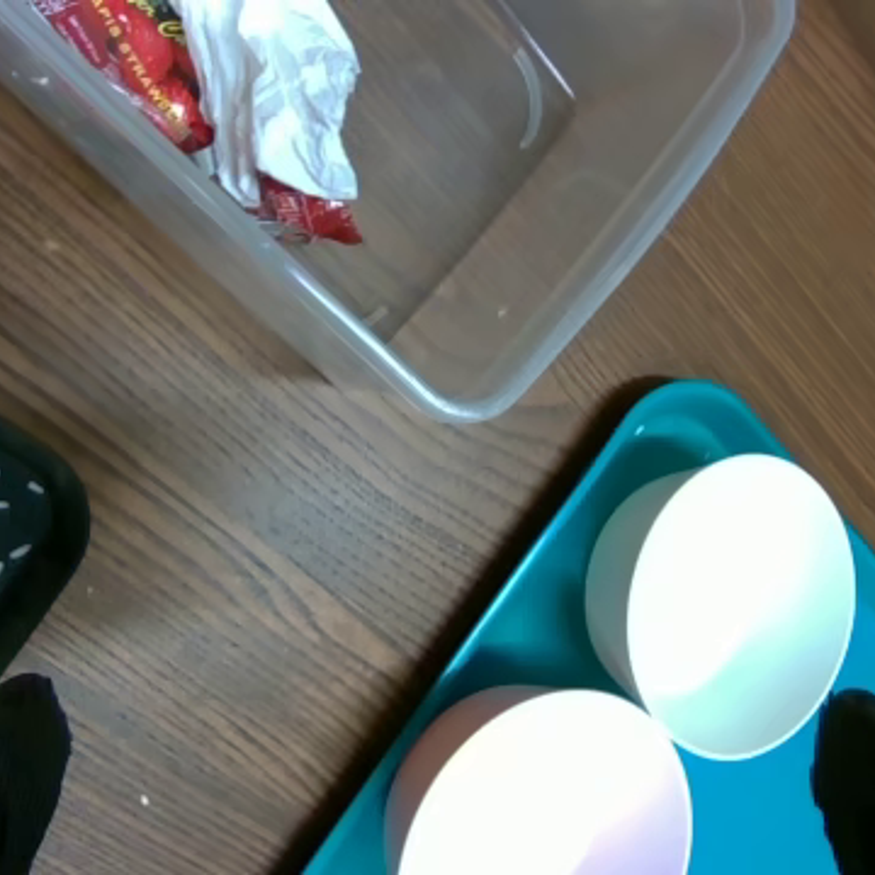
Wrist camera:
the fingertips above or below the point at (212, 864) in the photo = above
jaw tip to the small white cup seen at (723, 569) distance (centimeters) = 27.8
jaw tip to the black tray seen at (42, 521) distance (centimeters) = 19.0
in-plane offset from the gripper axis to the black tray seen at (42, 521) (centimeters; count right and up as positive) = (-12.2, -5.6)
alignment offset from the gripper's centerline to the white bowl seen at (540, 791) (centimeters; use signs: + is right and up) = (3.8, -18.2)
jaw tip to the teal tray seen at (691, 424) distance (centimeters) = 28.0
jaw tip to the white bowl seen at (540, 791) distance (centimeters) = 23.4
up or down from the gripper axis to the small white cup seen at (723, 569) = down
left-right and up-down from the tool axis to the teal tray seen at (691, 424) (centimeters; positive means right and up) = (11.0, -7.5)
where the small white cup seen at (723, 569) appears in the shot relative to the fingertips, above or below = above
